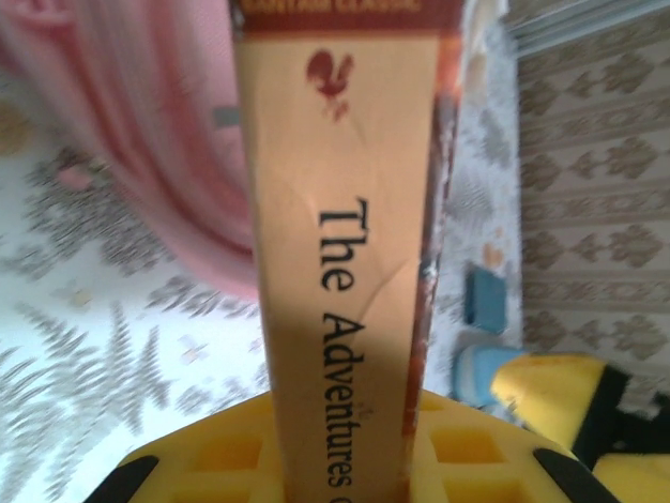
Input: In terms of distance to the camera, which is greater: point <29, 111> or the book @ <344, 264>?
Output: point <29, 111>
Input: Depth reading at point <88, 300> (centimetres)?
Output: 22.0
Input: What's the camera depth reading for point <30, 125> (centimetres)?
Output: 20.5
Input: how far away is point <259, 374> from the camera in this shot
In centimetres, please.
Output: 30.0
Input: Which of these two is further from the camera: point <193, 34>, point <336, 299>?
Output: point <193, 34>
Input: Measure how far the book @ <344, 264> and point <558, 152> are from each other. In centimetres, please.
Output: 80.8
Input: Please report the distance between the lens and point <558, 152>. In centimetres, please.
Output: 73.1
